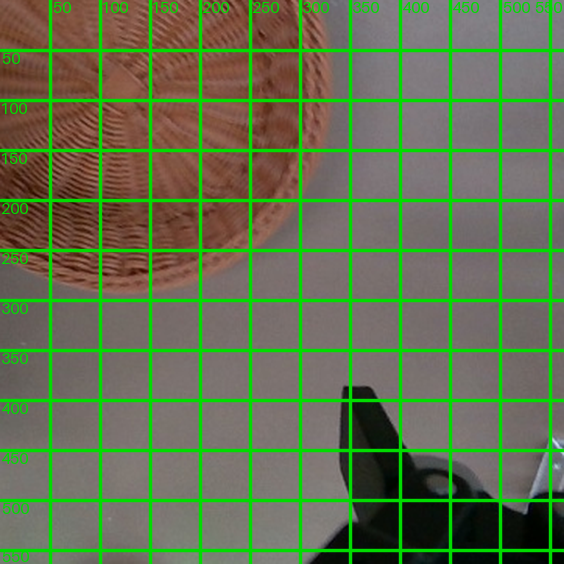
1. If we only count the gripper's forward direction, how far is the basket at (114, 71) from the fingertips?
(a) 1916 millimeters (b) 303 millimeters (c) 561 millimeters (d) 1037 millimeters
(b) 303 millimeters
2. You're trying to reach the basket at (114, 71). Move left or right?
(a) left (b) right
(a) left
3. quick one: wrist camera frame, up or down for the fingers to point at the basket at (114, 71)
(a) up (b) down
(a) up
